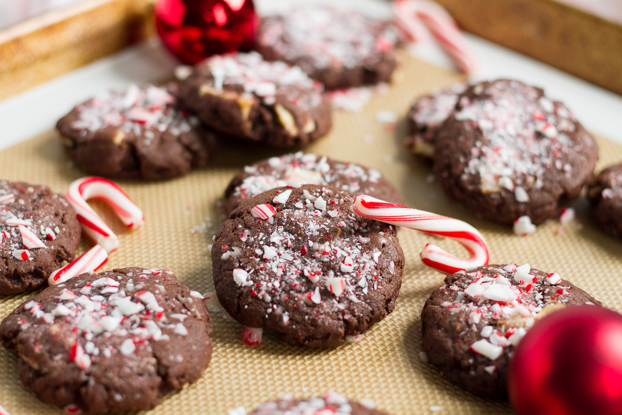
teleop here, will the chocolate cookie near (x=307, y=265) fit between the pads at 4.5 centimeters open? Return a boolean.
false
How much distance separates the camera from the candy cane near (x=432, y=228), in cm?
35.6 centimeters
